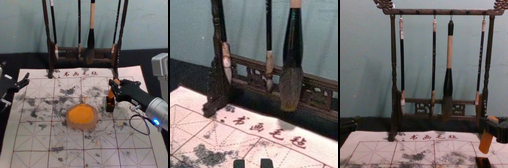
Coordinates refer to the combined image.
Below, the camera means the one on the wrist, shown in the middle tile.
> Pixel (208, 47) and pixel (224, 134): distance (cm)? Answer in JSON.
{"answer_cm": 26.4}
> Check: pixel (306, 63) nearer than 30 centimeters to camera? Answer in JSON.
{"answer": false}
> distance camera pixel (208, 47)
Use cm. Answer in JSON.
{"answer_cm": 59.1}
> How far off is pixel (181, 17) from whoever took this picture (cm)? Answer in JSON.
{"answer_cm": 60.0}
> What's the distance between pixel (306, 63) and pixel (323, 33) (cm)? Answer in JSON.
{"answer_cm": 6.5}
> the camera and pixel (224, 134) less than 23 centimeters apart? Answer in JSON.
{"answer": false}
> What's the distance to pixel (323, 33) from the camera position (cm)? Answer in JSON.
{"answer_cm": 43.1}
